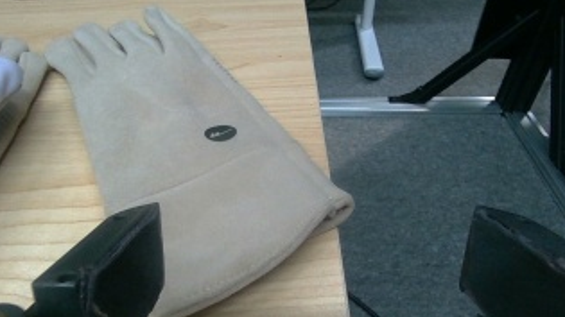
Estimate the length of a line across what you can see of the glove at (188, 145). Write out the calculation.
Physical size ≈ 8.4 cm
Edges: (99, 186), (264, 112)
Size in pixels = sqrt((264 - 99)^2 + (186 - 112)^2) = 181 px
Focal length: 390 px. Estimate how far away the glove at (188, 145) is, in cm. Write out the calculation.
Depth = focal length * physical size / size in pixels = 390 * 8.4 / 181 = 18.1 cm
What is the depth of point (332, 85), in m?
1.40
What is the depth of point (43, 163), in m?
0.19
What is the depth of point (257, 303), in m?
0.13
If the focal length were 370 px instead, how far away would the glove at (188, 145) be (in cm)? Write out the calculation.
Depth = focal length * physical size / size in pixels = 370 * 8.4 / 181 = 17.2 cm
